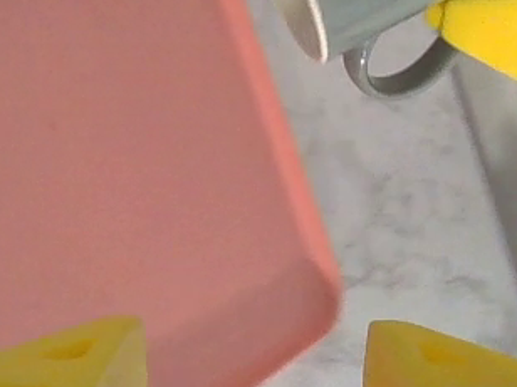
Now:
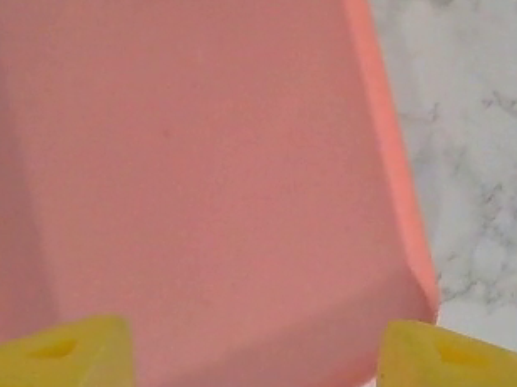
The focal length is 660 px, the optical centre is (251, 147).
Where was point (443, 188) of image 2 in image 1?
[334, 179]
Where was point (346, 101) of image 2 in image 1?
[232, 96]
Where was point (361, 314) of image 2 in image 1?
[266, 303]
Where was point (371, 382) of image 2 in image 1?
[281, 373]
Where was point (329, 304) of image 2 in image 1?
[233, 295]
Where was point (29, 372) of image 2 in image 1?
on the gripper
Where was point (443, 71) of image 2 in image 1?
[323, 69]
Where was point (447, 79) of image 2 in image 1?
[327, 77]
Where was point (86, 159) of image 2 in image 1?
out of view
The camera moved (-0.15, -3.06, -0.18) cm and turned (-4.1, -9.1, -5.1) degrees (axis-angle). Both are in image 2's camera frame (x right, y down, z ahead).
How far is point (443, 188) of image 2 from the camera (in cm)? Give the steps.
Same point in image 1: (334, 179)
Lens distortion: small
Without the rotation = (334, 179) rotated by (4.1, 9.1, 5.1) degrees = (442, 144)
Parallax in y = 144 − 188 = -44 px
Pixels from centre = 144 − 147 = -3 px
Depth = (focal length × move down − pixels from centre × move ahead) ÷ parallax = (660 × (-3.06) − (-3) × (-0.18)) ÷ (-44) = (-2019.6 − 0.54) ÷ (-44) = -2020.14 ÷ (-44) = 45.9 cm
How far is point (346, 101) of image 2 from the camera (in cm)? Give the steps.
Same point in image 1: (232, 96)
Lens distortion: small
Without the rotation = (232, 96) rotated by (4.1, 9.1, 5.1) degrees = (344, 51)
Parallax in y = 51 − 101 = -50 px
Pixels from centre = 51 − 147 = -96 px
Depth = (focal length × move down − pixels from centre × move ahead) ÷ parallax = (660 × (-3.06) − (-96) × (-0.18)) ÷ (-50) = (-2019.6 − 17.28) ÷ (-50) = -2036.88 ÷ (-50) = 40.7 cm
